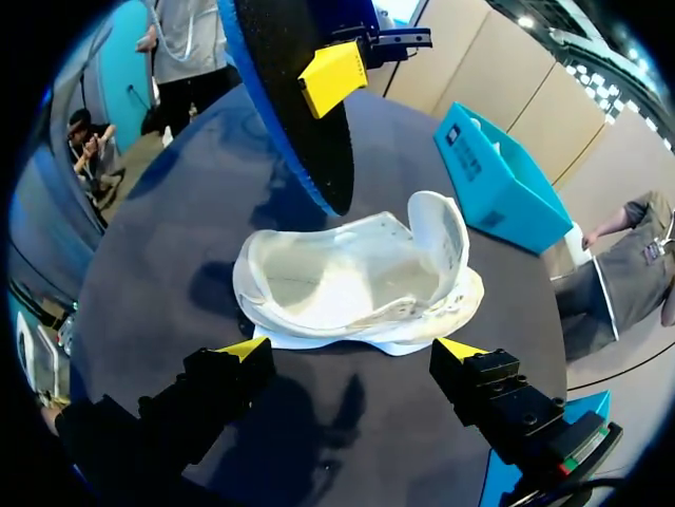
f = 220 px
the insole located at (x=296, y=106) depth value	6.2 cm
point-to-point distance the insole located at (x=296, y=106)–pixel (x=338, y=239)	13.2 cm
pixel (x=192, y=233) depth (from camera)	23.7 cm
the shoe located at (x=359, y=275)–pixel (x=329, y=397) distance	13.2 cm
